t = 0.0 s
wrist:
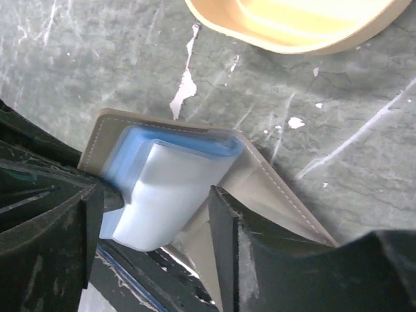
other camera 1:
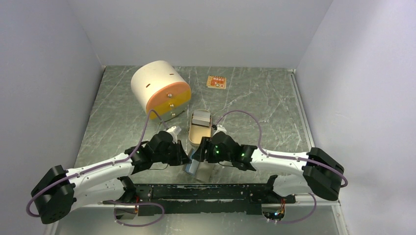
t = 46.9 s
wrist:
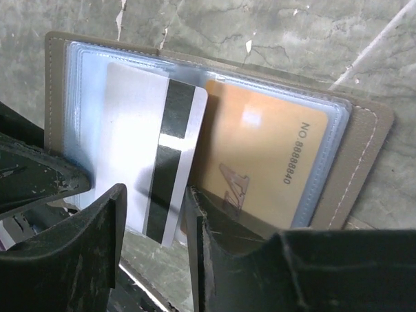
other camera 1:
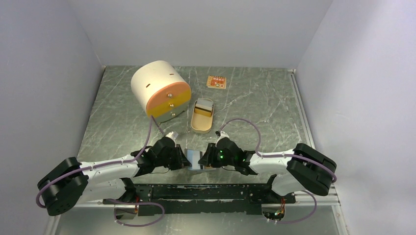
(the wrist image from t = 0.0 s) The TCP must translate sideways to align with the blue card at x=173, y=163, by 0.9cm to the right.
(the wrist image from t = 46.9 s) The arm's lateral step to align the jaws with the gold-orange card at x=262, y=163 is 4.5cm to the right.
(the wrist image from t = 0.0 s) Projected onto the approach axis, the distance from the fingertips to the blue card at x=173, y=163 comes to 1.8cm.
